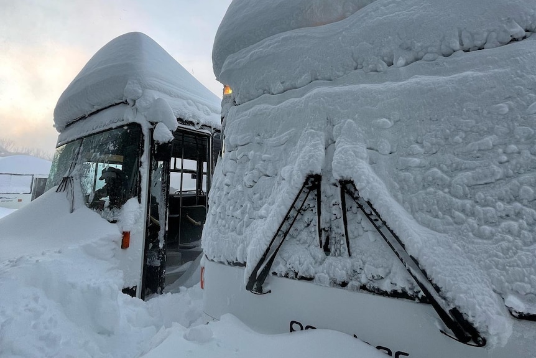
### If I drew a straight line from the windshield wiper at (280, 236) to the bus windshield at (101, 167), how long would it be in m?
It's about 2.85 metres.

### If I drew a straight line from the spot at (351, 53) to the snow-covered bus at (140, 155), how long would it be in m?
It's about 2.74 metres.

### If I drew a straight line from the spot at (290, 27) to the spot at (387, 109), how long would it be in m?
It's about 0.92 metres.

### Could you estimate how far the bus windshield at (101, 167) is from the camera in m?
Close to 3.77 metres.

